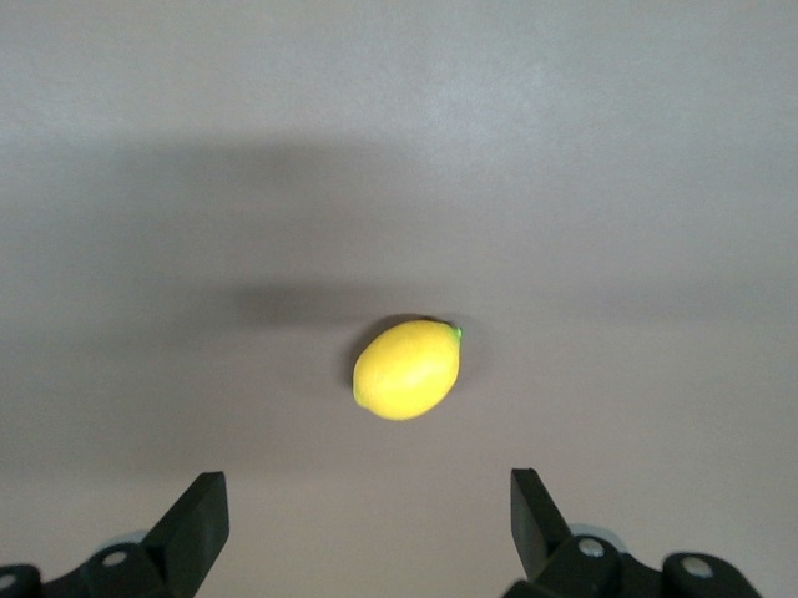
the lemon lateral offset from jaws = Right 1.5 centimetres
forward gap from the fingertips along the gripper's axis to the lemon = 16.5 centimetres
